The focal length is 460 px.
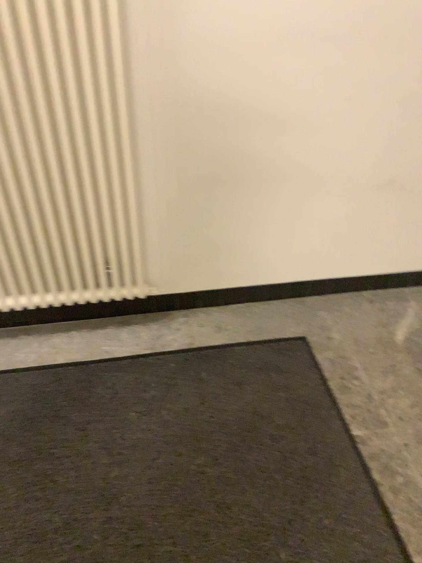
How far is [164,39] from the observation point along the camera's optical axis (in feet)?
4.52

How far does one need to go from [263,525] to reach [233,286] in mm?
974

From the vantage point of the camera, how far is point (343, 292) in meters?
2.12

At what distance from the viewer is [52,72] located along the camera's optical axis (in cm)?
130

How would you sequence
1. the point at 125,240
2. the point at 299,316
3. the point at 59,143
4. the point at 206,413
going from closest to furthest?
1. the point at 59,143
2. the point at 206,413
3. the point at 125,240
4. the point at 299,316

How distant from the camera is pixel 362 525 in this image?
51.2 inches

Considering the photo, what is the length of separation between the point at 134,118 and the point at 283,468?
121 centimetres

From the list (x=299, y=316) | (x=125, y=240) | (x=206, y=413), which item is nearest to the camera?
(x=206, y=413)

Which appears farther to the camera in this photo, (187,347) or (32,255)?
(187,347)

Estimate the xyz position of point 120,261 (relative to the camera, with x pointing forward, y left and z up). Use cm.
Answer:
(181, 35, 5)

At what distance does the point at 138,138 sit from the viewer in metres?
1.55

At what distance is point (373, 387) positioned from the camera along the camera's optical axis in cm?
169

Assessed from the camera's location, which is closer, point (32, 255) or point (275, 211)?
point (32, 255)

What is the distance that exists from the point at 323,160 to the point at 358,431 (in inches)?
37.9

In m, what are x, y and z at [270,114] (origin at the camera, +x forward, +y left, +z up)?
(1.57, -0.20, 0.55)

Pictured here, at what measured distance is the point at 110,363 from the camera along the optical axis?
5.85ft

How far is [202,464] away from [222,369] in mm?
390

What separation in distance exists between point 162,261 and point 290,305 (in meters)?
0.61

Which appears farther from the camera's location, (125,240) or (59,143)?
(125,240)

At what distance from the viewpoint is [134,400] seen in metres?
1.63

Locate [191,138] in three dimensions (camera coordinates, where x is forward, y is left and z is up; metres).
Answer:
(1.58, 0.06, 0.47)

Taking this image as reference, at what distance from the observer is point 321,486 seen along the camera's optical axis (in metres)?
1.39

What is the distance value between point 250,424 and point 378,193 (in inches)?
40.4
